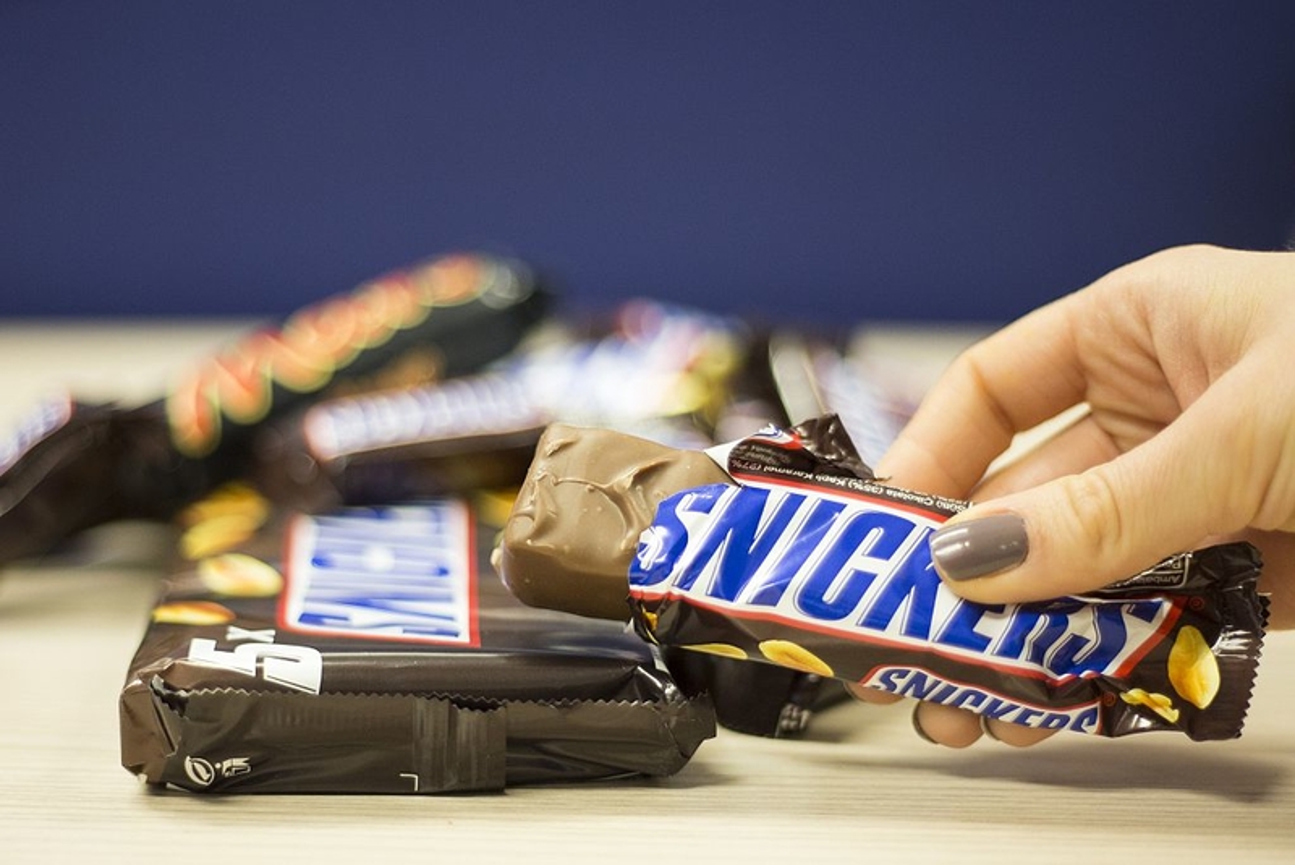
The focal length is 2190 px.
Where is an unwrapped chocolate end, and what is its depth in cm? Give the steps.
Pixel: (590, 515)
Endpoints: (517, 596), (656, 443)
Size in pixels = √((656 - 517)² + (596 - 443)²) = 207 px
True size ≈ 3.1 cm
Distance = focal length · true size / size in pixels = 2190 · 3.1 / 207 = 32.8 cm
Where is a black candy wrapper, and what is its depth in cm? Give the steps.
Pixel: (382, 663)
Endpoints: (149, 634), (713, 711)
Size in pixels = √((713 - 149)² + (711 - 634)²) = 569 px
True size ≈ 8.6 cm
Distance = focal length · true size / size in pixels = 2190 · 8.6 / 569 = 33.1 cm
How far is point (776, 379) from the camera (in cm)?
46.7
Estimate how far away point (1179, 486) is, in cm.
32.1
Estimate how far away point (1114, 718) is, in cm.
33.2
